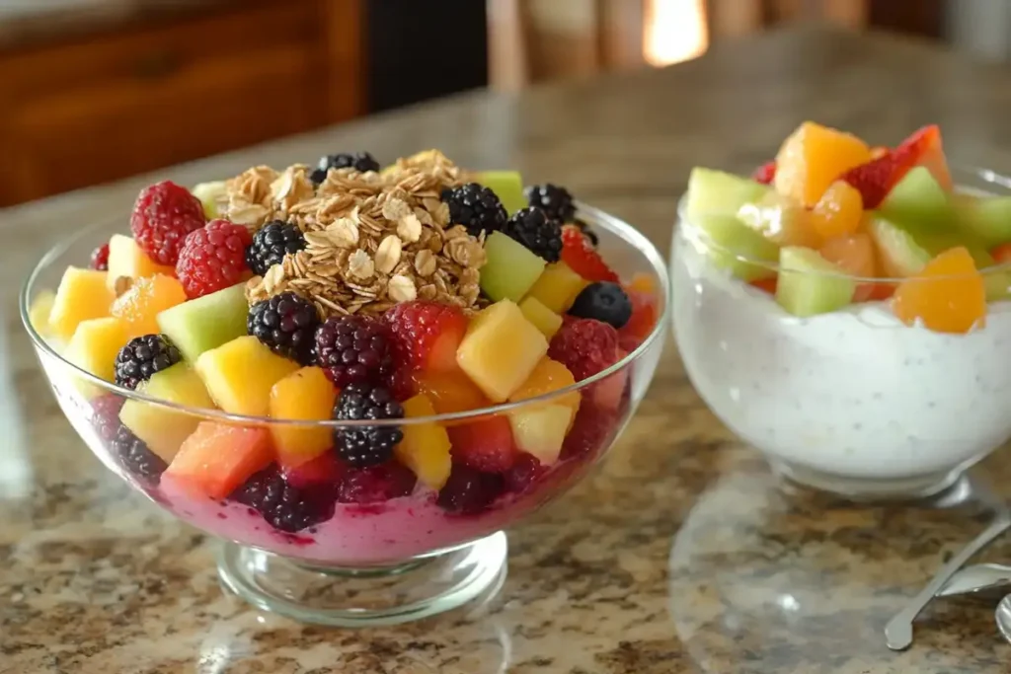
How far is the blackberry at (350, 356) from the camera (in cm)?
61.2
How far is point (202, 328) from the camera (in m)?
0.634
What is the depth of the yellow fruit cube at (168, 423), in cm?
62.0
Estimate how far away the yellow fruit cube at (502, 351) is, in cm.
62.3
